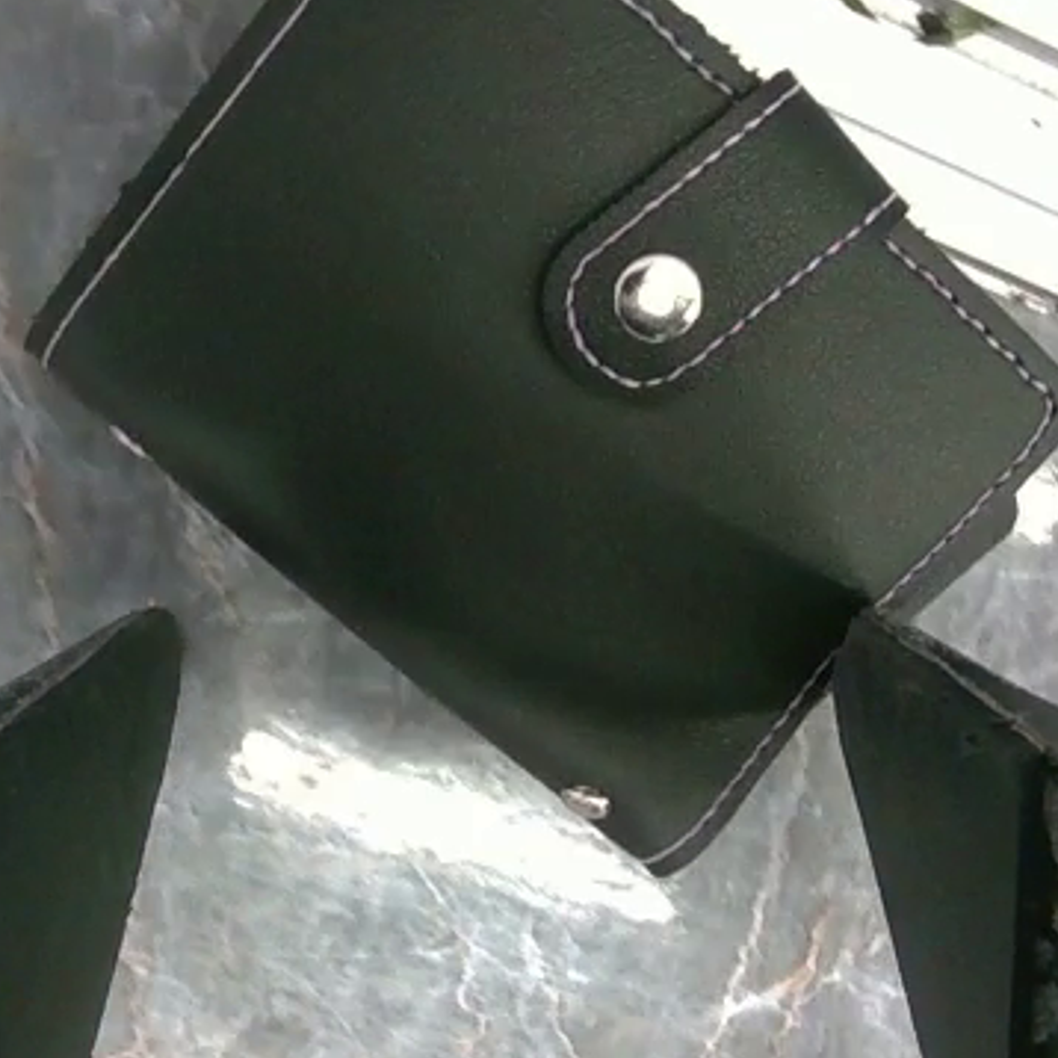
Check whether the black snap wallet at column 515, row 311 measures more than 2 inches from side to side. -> Yes
